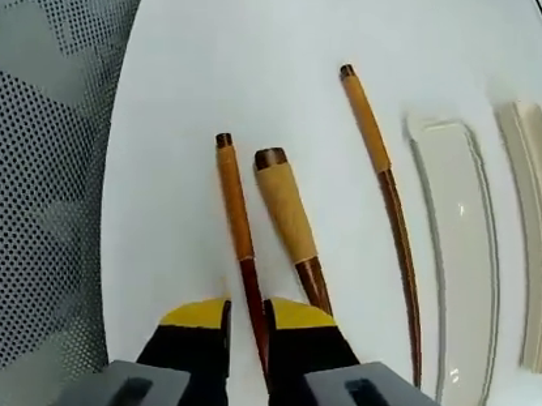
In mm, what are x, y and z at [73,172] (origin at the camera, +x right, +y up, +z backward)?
(-117, 16, -134)

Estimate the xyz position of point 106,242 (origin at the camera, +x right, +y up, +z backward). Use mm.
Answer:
(-84, -22, -123)

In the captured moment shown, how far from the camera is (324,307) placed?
4.96 inches

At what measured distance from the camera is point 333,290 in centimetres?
13.0

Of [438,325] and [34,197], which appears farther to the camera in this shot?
[438,325]

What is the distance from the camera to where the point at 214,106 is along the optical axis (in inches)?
5.34

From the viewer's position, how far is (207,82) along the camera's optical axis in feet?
0.449

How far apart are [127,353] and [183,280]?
5.6 cm

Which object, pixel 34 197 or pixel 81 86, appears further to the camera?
pixel 81 86

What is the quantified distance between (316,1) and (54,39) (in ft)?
0.569

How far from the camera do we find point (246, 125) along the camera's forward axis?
0.136m

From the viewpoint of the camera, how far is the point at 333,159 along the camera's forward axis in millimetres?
137

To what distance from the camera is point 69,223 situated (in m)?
0.132

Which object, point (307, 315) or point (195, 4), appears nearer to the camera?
point (307, 315)

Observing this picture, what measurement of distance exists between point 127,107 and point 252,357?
149 millimetres

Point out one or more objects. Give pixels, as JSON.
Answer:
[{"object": "clear cutlery case tray", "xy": [460, 251]}]

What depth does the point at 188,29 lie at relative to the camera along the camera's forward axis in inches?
5.53

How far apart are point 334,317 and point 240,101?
0.122m
